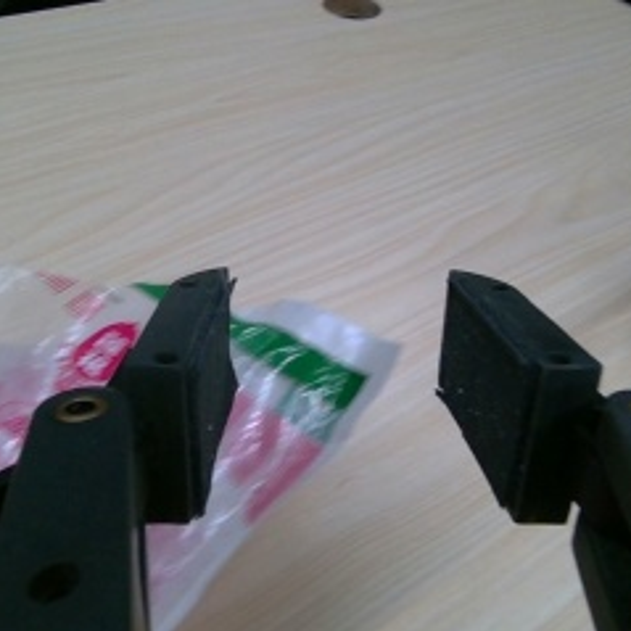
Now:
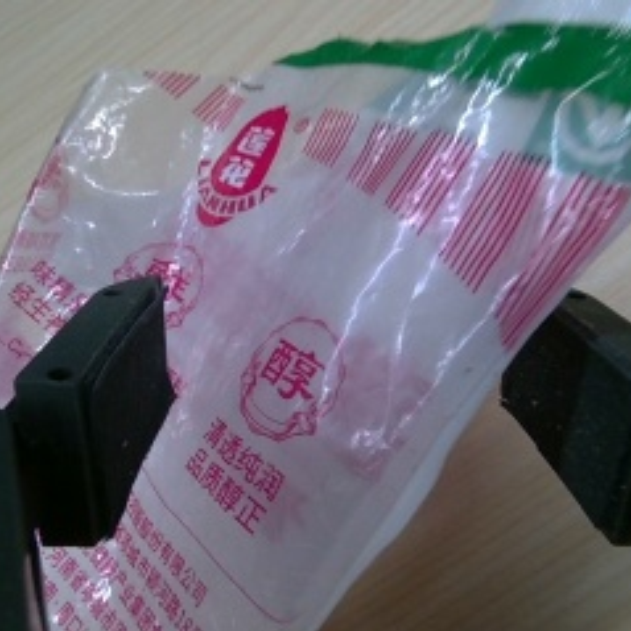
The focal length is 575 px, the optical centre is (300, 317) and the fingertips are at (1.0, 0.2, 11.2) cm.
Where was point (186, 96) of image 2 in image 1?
[63, 293]
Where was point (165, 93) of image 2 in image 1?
[49, 289]
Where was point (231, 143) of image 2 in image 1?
[90, 337]
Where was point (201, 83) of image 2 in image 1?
[75, 286]
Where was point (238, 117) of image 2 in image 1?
[98, 318]
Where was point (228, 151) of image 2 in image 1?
[87, 343]
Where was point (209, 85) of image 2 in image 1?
[80, 288]
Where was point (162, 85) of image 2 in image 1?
[48, 283]
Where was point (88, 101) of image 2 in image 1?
out of view
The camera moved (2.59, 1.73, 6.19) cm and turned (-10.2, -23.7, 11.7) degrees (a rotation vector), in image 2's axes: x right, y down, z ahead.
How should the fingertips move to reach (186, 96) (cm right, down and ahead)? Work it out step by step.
In image 1: (63, 293)
Lens distortion: small
Corrected for the turn = (63, 293) rotated by (10.2, 23.7, -11.7) degrees = (300, 216)
Shift in y = 216 − 96 = 120 px
Pixels from centre = 216 − 317 = -101 px
Depth = (focal length × move down − pixels from centre × move ahead) ÷ shift = (575 × 1.73 − (-101) × 6.19) ÷ 120 = (994.75 − (-625.19)) ÷ 120 = 1619.94 ÷ 120 = 13.5 cm
Right of the camera = (x − centre x) × depth ÷ focal length = (186 − 300) × 13.5 ÷ 575 = -2.7 cm
Down from the camera = (y − centre y) × depth ÷ focal length = (96 − 317) × 13.5 ÷ 575 = -5.2 cm
Offset = (right, down, depth) − fingertips = (-2.7, -5.2, 13.5) − (1.0, 0.2, 11.2) = (-3.7, -5.4, 2.3) cm
Would the fingertips close on that exact spot? no
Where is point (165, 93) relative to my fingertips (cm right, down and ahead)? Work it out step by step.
In image 1: (49, 289)
Lens distortion: small
Corrected for the turn = (49, 289) rotated by (10.2, 23.7, -11.7) degrees = (288, 216)
Shift in x = 288 − 165 = 123 px
Pixels from centre = 288 − 300 = -12 px
Depth = (focal length × move right − pixels from centre × move ahead) ÷ shift = (575 × 2.59 − (-12) × 6.19) ÷ 123 = (1489.25 − (-74.28)) ÷ 123 = 1563.53 ÷ 123 = 12.7 cm
Right of the camera = (x − centre x) × depth ÷ focal length = (165 − 300) × 12.7 ÷ 575 = -3.0 cm
Down from the camera = (y − centre y) × depth ÷ focal length = (93 − 317) × 12.7 ÷ 575 = -4.9 cm
Offset = (right, down, depth) − fingertips = (-3.0, -4.9, 12.7) − (1.0, 0.2, 11.2) = (-4.0, -5.1, 1.5) cm
Would the fingertips close on that exact spot? no
